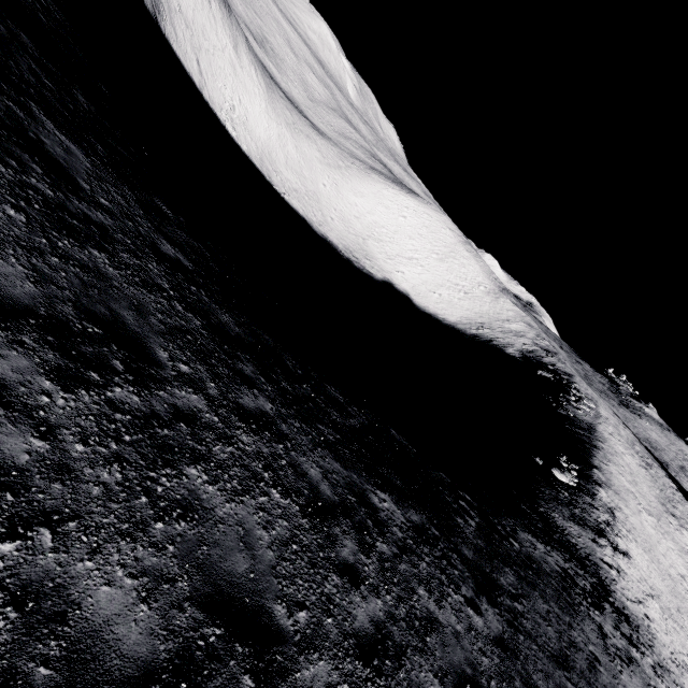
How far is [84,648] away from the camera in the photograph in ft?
9.36

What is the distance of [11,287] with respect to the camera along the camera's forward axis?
13.9 feet

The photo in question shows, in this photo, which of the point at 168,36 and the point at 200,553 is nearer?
the point at 200,553

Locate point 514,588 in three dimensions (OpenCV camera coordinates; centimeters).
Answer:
(578, 830, 1167)

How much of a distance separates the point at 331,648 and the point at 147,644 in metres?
2.67

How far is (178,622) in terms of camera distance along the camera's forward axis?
11.5 feet

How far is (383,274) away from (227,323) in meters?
67.1

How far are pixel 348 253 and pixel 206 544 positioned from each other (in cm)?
6913

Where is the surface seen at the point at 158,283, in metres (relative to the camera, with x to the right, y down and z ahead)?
(-3.70, -1.21, 6.87)

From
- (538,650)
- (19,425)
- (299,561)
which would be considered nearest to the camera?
(19,425)

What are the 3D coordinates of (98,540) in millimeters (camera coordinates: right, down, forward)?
(-2411, 1926, 3377)

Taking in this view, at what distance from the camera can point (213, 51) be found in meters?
50.2

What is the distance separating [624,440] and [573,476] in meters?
32.5

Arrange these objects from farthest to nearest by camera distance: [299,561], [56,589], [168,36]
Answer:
[168,36]
[299,561]
[56,589]

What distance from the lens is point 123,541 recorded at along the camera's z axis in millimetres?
3543

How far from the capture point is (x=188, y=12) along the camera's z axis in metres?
44.9

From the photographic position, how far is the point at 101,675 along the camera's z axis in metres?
2.84

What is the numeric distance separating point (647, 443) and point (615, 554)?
7103 cm

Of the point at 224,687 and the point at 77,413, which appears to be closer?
the point at 224,687

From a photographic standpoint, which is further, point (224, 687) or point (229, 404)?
point (229, 404)

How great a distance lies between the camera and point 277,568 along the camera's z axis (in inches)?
192

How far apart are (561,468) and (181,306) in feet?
114

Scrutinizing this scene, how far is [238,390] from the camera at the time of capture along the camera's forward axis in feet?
22.0
